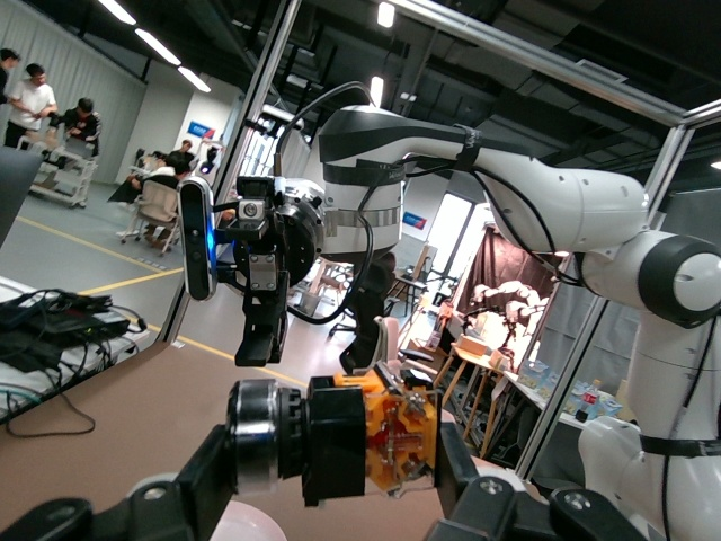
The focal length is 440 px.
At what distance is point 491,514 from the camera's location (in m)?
0.099

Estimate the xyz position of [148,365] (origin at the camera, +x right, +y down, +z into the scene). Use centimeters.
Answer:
(-57.6, 24.1, 115.8)

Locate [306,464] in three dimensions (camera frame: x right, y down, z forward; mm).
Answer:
(-20, 66, 151)

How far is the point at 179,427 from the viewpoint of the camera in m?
0.942

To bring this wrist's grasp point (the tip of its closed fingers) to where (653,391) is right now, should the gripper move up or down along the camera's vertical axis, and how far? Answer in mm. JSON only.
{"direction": "down", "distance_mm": 97}

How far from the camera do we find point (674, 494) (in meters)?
0.586

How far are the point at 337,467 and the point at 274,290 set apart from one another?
0.251 m

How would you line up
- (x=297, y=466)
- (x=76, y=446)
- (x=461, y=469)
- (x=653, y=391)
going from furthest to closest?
1. (x=76, y=446)
2. (x=653, y=391)
3. (x=297, y=466)
4. (x=461, y=469)

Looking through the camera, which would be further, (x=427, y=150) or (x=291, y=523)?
(x=291, y=523)

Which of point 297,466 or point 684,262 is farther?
point 684,262

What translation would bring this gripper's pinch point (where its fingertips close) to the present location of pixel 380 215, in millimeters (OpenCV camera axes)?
(27, -122, 277)

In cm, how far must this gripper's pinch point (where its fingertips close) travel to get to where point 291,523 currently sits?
74.7

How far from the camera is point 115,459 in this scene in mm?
778

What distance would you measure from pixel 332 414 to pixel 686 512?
0.664 metres

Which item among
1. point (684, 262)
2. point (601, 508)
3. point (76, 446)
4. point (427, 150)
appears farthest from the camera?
point (76, 446)

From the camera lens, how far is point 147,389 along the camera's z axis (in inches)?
41.06

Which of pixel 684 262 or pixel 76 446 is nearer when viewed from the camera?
pixel 684 262

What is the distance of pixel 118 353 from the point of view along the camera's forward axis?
112.8 centimetres

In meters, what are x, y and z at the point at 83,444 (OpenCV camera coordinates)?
(-0.507, 0.306, 0.782)

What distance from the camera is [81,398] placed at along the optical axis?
91.0cm

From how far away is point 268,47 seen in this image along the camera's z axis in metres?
1.164

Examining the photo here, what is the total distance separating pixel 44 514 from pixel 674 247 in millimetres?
594

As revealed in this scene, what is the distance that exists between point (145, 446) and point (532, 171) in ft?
2.744

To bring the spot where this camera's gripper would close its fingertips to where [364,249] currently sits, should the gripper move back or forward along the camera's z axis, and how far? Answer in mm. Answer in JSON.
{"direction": "forward", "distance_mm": 280}

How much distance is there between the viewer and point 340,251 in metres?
0.444

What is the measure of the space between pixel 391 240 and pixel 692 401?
465mm

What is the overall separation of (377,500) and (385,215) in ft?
2.490
